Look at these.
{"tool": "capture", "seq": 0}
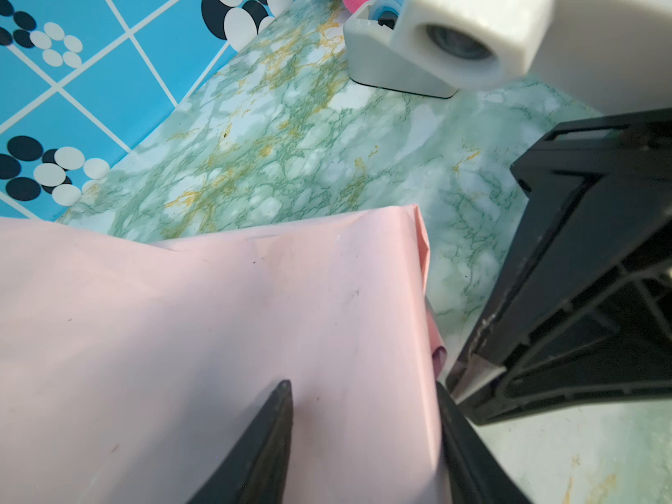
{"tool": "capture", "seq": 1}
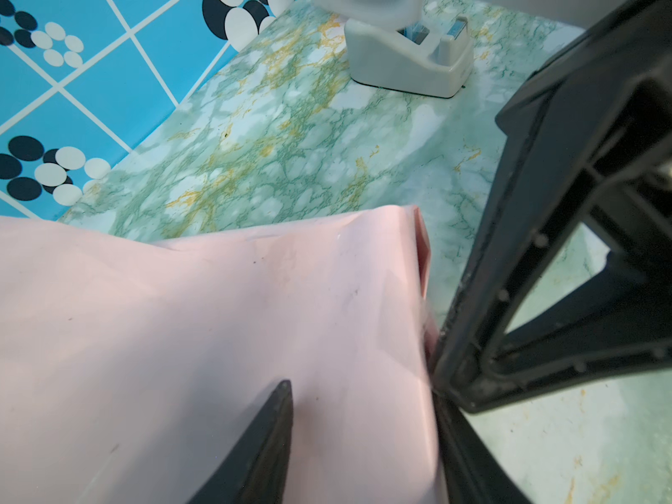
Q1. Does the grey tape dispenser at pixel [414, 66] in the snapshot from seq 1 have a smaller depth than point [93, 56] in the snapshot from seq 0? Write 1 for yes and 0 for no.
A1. 1

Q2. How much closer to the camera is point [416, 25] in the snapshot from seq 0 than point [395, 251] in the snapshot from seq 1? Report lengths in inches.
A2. 1.5

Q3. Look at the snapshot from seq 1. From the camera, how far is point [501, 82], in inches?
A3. 9.0

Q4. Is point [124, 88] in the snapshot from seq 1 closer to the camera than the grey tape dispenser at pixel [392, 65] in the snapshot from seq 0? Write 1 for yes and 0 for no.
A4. 0

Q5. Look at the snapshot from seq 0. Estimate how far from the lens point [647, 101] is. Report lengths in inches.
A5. 2.7

